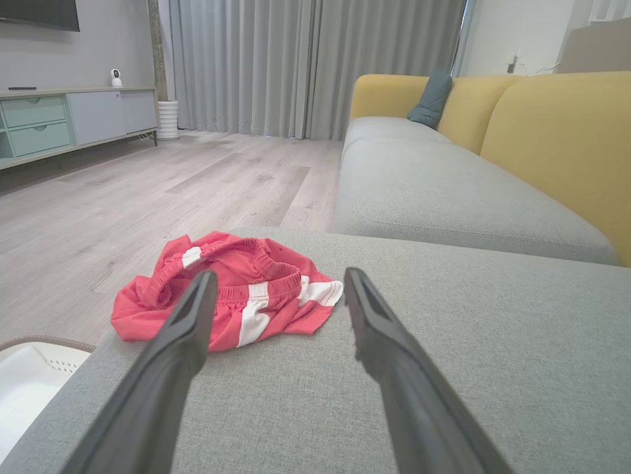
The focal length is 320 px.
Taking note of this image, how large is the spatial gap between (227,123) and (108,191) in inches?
96.26

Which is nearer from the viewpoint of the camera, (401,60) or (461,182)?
(461,182)

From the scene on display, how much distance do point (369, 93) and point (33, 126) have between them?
95.00 inches

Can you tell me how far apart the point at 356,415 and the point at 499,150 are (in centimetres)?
148.2

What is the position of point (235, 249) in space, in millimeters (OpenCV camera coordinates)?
(-80, 12, 315)

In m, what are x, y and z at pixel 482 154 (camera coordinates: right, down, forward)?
(0.780, -0.386, 1.606)

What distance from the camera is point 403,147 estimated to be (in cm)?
136.9

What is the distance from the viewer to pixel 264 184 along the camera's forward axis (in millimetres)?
2038

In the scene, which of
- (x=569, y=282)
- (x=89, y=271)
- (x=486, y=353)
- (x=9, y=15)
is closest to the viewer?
(x=486, y=353)

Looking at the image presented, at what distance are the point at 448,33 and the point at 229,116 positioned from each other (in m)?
2.459

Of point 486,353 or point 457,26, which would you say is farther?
point 457,26

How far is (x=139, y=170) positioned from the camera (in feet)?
7.020

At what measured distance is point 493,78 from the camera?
1.762 m

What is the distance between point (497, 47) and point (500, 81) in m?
1.052

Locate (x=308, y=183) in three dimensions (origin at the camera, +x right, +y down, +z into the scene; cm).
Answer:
(-5.0, -35.2, 214.3)

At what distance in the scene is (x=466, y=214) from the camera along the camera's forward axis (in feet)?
2.378

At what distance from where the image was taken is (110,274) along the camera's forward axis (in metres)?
0.995

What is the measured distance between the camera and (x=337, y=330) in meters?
0.312

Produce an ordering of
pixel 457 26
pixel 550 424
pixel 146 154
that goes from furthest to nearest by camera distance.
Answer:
1. pixel 457 26
2. pixel 146 154
3. pixel 550 424

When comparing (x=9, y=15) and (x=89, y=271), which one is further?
(x=9, y=15)

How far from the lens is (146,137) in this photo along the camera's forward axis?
10.367 feet

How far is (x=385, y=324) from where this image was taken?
0.266ft

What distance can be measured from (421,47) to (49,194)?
11.583ft
